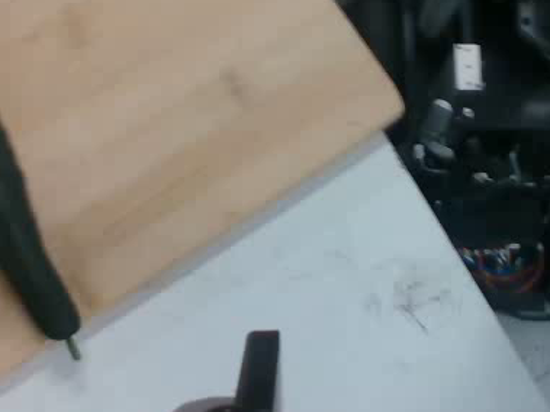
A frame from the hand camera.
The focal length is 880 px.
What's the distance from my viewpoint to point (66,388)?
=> Approx. 43.4 cm.
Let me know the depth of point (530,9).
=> Approx. 73.5 cm.
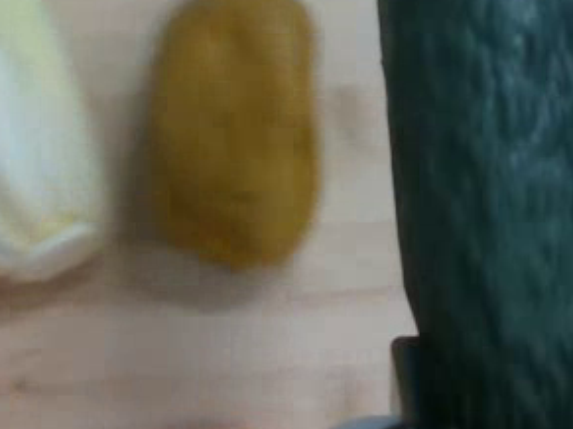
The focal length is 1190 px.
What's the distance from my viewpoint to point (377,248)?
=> Approx. 39.0 cm.
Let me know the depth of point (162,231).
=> Approx. 39.1 cm.
